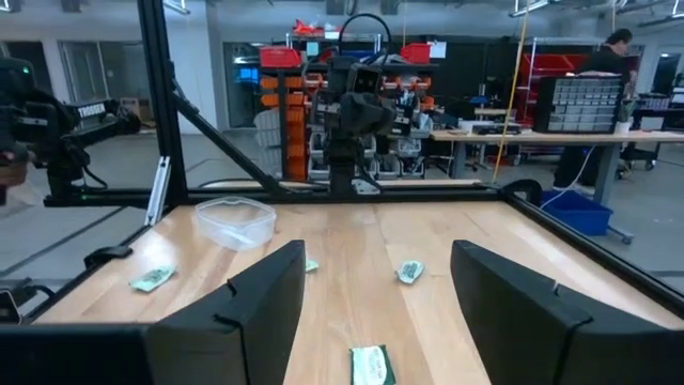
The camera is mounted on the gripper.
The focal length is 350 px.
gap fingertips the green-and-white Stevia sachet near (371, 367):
254 mm
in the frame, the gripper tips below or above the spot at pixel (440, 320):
above
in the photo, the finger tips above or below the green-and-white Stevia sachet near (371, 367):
above
